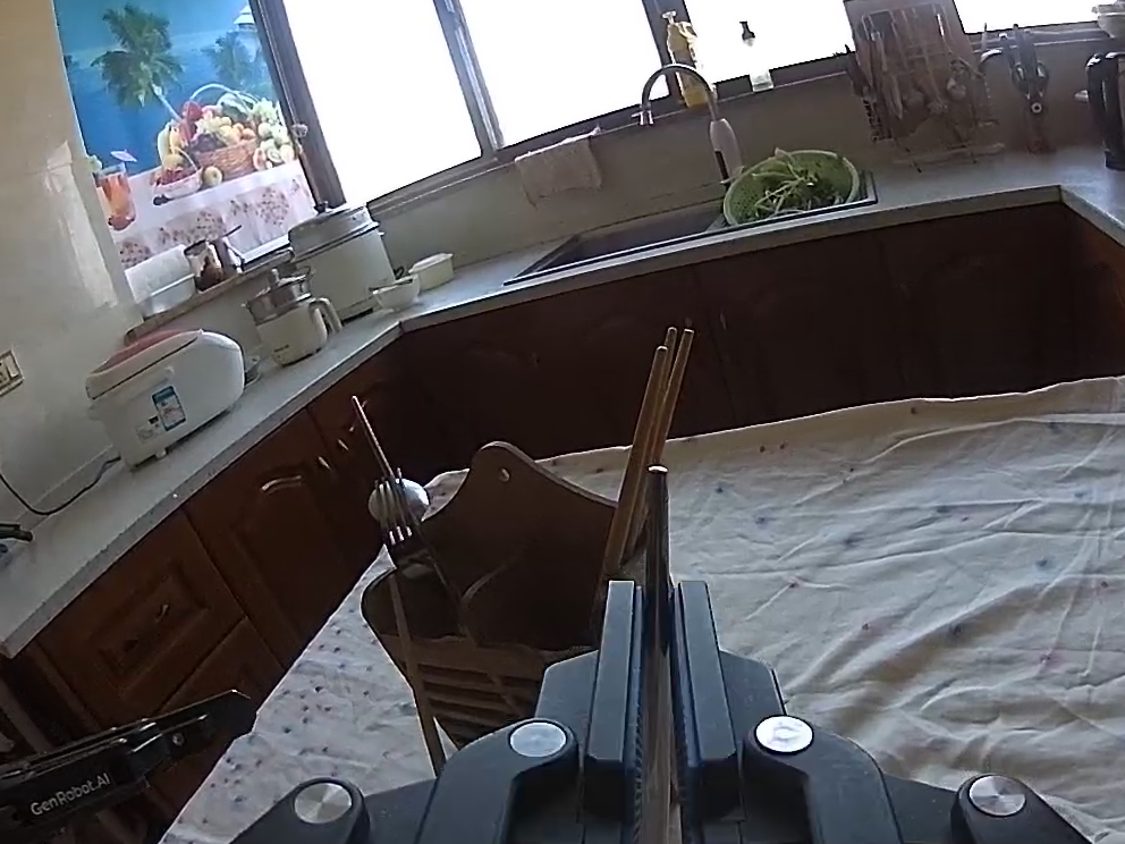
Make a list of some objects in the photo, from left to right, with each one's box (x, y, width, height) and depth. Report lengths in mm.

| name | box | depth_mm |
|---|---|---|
| white rice cooker | [85, 330, 160, 136] | 1108 |
| white rice cooker | [289, 204, 106, 116] | 1727 |
| white towel | [514, 128, 89, 76] | 1810 |
| yellow soap bottle | [663, 11, 45, 98] | 1603 |
| green vegetable basket | [722, 150, 140, 76] | 1449 |

